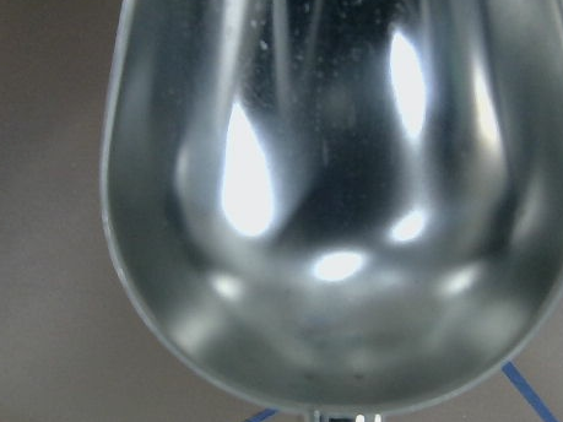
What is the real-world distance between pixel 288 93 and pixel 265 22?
0.017 metres

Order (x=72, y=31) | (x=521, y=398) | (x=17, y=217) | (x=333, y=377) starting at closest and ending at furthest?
(x=333, y=377), (x=72, y=31), (x=17, y=217), (x=521, y=398)

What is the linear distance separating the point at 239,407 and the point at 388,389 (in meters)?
0.371

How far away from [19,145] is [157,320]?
23.9cm

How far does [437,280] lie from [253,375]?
4.0 cm

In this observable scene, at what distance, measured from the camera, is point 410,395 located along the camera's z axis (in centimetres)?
9.9

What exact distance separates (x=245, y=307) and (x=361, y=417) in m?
0.029

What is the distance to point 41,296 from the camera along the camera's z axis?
0.367 metres

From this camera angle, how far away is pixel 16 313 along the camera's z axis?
1.221ft

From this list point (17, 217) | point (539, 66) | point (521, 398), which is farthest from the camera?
point (521, 398)

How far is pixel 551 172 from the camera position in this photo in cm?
14.4

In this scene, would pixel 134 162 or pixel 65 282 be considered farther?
pixel 65 282

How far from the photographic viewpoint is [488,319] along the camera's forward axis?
113 mm

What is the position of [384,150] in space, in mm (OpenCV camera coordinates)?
(21, -12, 117)

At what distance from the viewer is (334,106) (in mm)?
119

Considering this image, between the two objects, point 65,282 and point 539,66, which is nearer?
point 539,66

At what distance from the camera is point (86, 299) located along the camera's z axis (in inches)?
14.63

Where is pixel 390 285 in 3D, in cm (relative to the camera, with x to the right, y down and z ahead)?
(2.1, 1.4, 10.7)

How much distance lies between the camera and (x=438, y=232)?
114 millimetres

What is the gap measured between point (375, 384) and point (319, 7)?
79 millimetres

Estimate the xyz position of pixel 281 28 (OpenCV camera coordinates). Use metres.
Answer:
(0.000, -0.039, 0.122)

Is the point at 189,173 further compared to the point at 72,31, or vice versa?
the point at 72,31

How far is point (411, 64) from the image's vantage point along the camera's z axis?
0.124 metres
